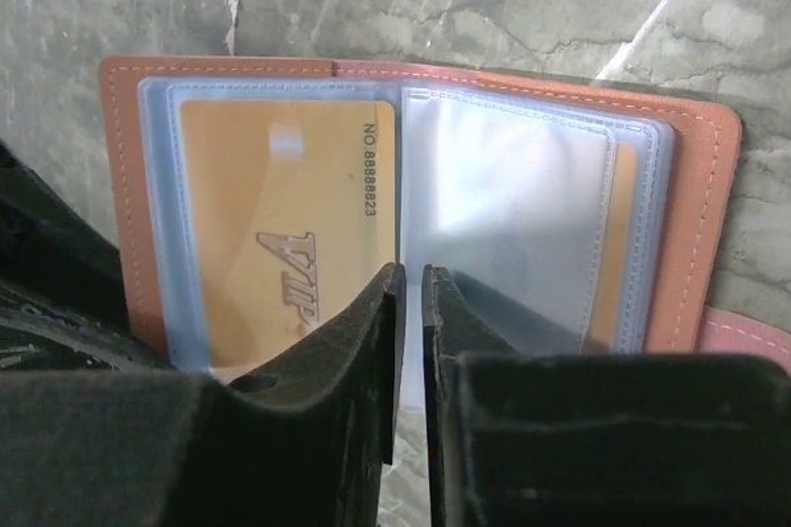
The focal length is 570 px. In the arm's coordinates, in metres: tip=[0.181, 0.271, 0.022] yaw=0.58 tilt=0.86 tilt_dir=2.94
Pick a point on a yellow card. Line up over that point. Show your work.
Yellow card: at (288, 157)
Spot straight below the gripper: (450, 261)
Offset right in the image ≈ -0.025 m
Offset up in the image ≈ 0.032 m
Image right, in the arm's axes = (cos(yaw), sin(yaw)) = (cos(0.58), sin(0.58)) = (0.836, 0.548)
Image up, in the arm's axes = (-sin(yaw), cos(yaw)) = (-0.548, 0.836)
Move = offset right · image right + offset up · image up = -0.025 · (0.836, 0.548) + 0.032 · (-0.548, 0.836) = (-0.038, 0.013) m
Goal = tip + move = (0.181, 0.271) + (-0.038, 0.013) = (0.143, 0.284) m
Distance to move = √((-0.038)² + 0.013²) = 0.040 m
Lined up already (within 0.02 m)? 0.040 ≥ 0.02, so no
